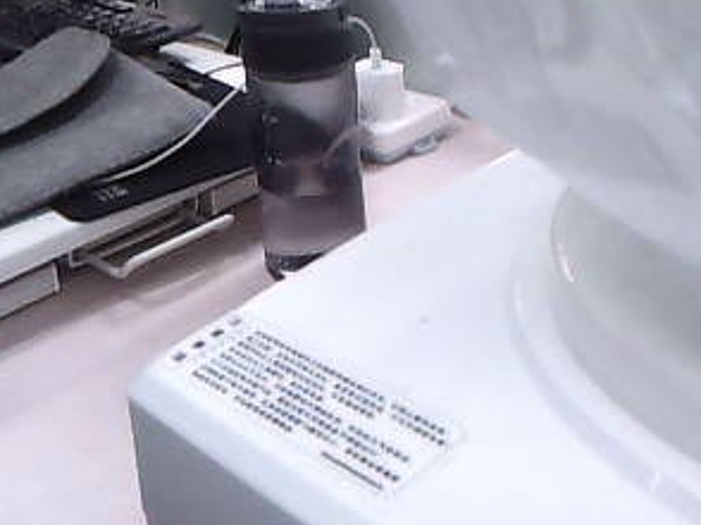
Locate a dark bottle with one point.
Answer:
(306, 132)

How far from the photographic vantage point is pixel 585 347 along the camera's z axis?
0.871ft

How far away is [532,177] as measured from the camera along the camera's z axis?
0.359 meters

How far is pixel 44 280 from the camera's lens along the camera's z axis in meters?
0.706

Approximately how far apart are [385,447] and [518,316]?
0.058 m

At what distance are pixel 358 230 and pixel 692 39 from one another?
0.565 meters

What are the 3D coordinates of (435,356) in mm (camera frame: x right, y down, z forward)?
(21, 24, 279)

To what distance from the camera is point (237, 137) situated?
777 mm

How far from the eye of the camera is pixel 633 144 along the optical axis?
0.613ft

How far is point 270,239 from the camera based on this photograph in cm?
72.3

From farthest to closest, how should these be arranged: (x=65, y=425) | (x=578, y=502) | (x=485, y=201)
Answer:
(x=65, y=425) > (x=485, y=201) > (x=578, y=502)

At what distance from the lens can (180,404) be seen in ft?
0.900

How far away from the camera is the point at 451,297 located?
0.989 ft

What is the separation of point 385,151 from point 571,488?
2.161ft

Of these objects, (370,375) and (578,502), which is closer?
(578,502)

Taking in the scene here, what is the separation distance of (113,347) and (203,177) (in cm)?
13.7

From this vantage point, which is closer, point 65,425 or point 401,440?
point 401,440

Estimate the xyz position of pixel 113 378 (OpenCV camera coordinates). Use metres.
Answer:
(-0.140, 0.068, 0.643)
